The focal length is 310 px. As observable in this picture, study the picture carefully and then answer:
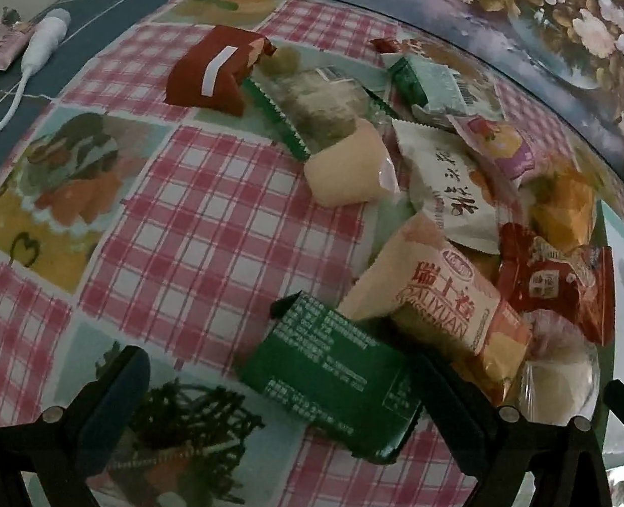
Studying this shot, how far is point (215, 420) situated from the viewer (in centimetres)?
11.2

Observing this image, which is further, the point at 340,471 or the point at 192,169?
the point at 192,169

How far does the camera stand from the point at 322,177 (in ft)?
0.463

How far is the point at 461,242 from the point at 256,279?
0.107m

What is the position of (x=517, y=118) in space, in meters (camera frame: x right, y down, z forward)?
(0.218, -0.139, 0.246)

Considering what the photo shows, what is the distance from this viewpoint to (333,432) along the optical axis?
0.326 feet

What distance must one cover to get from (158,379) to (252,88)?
0.547 feet

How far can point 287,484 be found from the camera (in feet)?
0.350

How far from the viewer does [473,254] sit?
0.539 ft

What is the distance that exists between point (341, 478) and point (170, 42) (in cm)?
32.6

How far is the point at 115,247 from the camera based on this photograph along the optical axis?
0.431 feet

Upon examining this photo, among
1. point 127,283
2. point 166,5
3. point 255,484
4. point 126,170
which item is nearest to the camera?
point 255,484

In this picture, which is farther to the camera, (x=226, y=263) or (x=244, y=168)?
(x=244, y=168)

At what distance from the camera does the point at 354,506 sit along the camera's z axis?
106 mm

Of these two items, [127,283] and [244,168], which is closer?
[127,283]

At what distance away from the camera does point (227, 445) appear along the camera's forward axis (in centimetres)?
10.9

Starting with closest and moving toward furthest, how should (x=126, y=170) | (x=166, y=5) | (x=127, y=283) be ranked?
(x=127, y=283) → (x=126, y=170) → (x=166, y=5)

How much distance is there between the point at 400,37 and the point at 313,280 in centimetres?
28.1

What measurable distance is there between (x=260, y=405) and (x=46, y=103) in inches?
10.67

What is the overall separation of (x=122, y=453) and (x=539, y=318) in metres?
0.249

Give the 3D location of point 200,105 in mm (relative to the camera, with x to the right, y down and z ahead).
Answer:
(-69, -95, 171)

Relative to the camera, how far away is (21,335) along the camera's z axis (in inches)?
4.02

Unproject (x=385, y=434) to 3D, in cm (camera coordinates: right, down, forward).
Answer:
(3.0, 6.8, 10.1)
